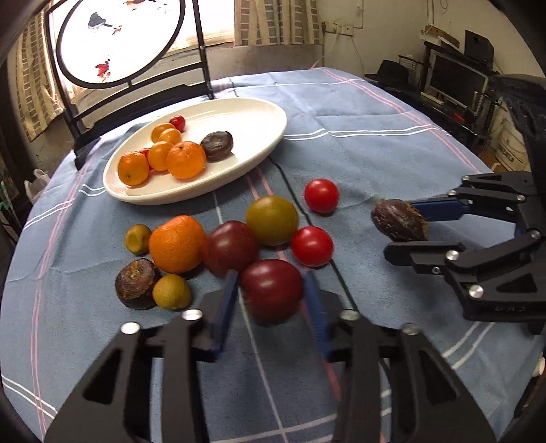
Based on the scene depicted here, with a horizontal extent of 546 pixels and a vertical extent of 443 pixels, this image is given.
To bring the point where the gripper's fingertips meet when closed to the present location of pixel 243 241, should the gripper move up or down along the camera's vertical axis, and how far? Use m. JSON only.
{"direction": "up", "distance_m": 0.024}

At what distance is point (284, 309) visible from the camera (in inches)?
4.35

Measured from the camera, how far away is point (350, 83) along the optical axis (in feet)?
1.490

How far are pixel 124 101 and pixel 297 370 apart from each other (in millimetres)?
1303

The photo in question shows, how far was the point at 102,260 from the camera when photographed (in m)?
0.159

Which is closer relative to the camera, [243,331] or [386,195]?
[243,331]

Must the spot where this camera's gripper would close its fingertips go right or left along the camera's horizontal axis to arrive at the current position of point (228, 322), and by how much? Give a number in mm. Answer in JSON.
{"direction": "left", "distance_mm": 18}

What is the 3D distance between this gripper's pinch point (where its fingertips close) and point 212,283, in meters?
0.046

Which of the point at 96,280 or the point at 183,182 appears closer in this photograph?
the point at 96,280

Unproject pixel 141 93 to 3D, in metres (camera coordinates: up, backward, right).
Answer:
(0.695, -0.800, -0.682)

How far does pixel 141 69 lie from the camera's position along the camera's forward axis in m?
0.288

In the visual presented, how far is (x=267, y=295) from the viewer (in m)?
0.108

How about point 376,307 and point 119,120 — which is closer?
point 376,307

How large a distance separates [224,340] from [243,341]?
5.1 cm

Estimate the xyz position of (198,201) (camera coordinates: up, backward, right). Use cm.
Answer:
(2.2, -20.1, -7.2)

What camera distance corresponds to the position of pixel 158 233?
13.4cm

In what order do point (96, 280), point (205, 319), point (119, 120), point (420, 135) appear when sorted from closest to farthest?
point (205, 319), point (96, 280), point (420, 135), point (119, 120)

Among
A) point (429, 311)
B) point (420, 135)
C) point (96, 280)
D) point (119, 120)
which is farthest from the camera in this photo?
point (119, 120)

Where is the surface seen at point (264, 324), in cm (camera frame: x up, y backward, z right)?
(-6.5, -12.4, -0.3)

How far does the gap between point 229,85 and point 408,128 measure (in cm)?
45.0

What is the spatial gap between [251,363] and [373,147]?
28.4cm

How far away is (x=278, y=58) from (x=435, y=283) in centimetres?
120.3

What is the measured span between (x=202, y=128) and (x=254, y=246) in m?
0.251

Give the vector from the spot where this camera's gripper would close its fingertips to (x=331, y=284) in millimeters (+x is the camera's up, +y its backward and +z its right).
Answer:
(-8, -11, 44)

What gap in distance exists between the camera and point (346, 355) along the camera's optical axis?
0.209 feet

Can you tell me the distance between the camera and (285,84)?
46.3 cm

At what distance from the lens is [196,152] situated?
20.0cm
